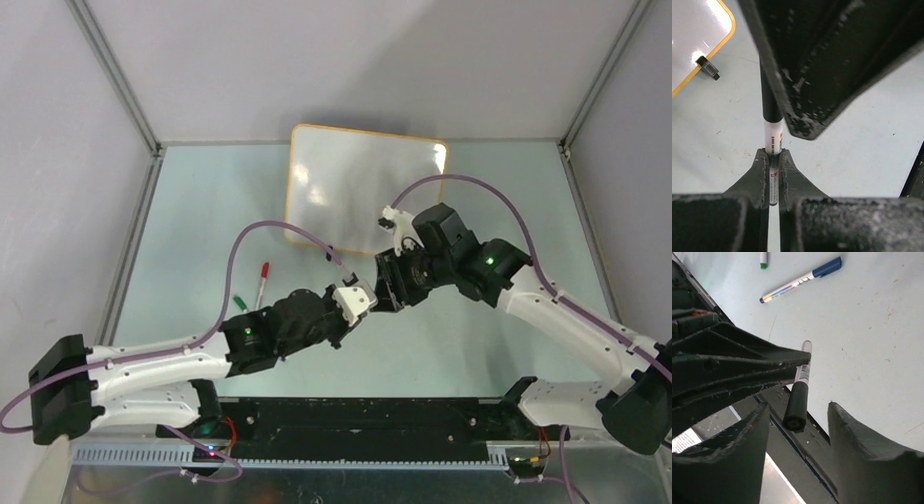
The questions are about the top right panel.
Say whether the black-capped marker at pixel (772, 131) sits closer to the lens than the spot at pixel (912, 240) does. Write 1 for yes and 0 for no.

0

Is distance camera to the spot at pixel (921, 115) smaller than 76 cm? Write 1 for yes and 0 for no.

1

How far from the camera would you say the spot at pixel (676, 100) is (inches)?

13.0 in

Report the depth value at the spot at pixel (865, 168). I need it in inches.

11.4 in

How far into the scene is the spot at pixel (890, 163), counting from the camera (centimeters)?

29.0 cm

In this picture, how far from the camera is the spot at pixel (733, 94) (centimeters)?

32.9 cm

